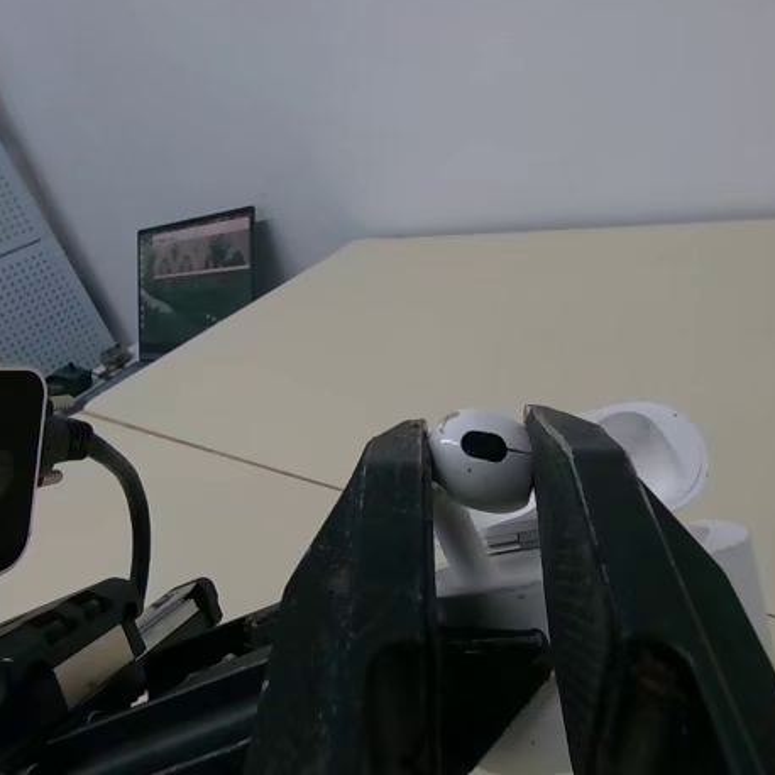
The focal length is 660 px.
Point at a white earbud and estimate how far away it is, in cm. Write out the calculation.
Location: (481, 452)
Endpoints: (479, 410), (479, 582)
Span in the image = 582 - 410 = 172 px
Physical span: about 2.6 cm
Distance from the camera = focal length * physical span / span in the image = 660 * 2.6 / 172 = 10.0 cm
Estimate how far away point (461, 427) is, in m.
0.093
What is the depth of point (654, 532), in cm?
6.7
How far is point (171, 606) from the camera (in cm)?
15.5
